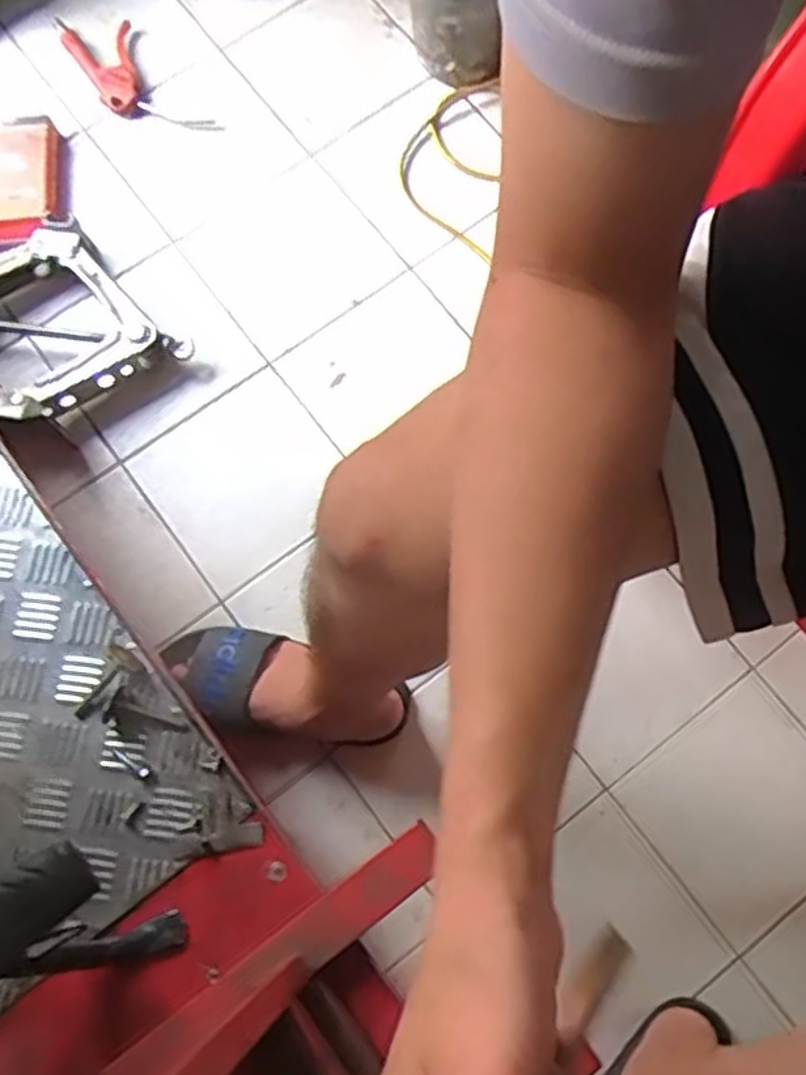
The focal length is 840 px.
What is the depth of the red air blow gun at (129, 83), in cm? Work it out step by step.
Edge pixels: (55, 21), (224, 129)
Physical size ≈ 24.5 cm
Apparent size = sqrt((224 - 55)^2 + (129 - 21)^2) = 201 px
Depth = focal length * physical size / apparent size = 840 * 24.5 / 201 = 102.4 cm
